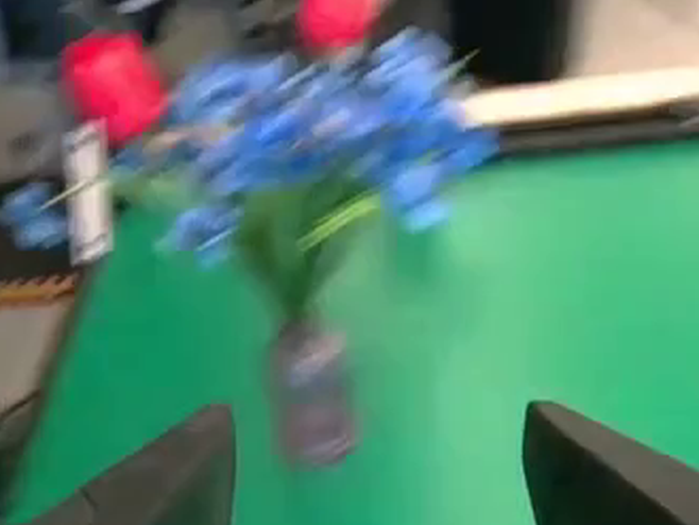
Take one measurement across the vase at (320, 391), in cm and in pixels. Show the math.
Actual size ≈ 5.5 cm
Edge pixels: (273, 397), (349, 388)
Size in pixels = √((349 − 273)² + (397 − 388)²) = 77 px
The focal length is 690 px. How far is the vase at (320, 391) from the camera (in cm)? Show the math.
Depth = focal length × actual size / size in pixels = 690 × 5.5 / 77 = 49.3 cm
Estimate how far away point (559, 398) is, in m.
0.542
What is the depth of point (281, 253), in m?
0.399
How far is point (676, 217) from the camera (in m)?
0.690
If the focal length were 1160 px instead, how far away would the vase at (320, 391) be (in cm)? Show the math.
Depth = focal length × actual size / size in pixels = 1160 × 5.5 / 77 = 82.9 cm
